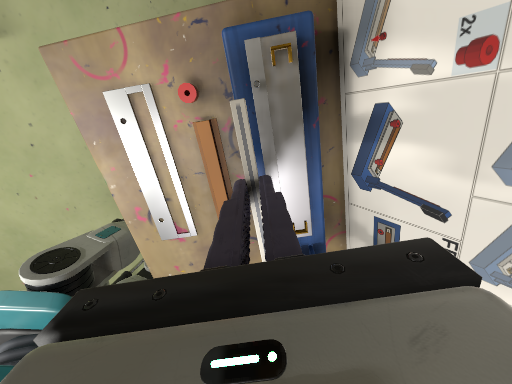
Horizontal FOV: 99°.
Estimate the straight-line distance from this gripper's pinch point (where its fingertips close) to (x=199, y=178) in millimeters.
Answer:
138

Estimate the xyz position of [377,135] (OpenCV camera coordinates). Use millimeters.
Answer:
(139, -65, 250)

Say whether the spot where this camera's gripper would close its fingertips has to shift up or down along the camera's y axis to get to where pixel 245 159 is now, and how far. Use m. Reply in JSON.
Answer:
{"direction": "up", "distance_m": 0.025}

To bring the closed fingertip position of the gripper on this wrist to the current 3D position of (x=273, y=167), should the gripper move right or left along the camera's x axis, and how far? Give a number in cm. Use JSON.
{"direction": "right", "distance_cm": 2.1}

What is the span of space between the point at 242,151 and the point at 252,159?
11mm

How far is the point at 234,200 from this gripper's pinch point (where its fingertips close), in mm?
52

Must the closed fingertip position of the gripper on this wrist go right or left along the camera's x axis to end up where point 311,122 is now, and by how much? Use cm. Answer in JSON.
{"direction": "right", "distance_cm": 6.3}

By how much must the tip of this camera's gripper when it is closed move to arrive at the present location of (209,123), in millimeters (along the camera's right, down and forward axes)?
(-57, -84, 67)

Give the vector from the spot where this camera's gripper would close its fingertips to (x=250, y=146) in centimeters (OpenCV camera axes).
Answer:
(-0.3, -3.6, -2.3)

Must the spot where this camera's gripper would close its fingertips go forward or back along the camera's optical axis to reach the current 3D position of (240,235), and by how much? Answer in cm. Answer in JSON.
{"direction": "back", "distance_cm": 9.2}

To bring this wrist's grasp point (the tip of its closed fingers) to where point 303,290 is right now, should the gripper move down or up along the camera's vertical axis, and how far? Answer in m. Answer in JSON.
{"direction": "down", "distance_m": 0.032}

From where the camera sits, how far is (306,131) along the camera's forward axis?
0.25 m

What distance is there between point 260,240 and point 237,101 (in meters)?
0.13

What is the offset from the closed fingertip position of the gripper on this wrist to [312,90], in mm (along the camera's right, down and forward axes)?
(61, -104, 21)

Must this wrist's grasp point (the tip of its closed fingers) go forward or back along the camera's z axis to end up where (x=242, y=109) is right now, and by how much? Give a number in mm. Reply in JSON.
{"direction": "back", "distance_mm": 35}

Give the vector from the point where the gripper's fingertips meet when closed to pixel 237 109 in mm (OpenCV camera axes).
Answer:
(-13, -63, -35)

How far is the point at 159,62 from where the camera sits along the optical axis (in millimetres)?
261

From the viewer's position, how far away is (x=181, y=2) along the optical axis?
37.41 inches

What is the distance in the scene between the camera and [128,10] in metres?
0.96
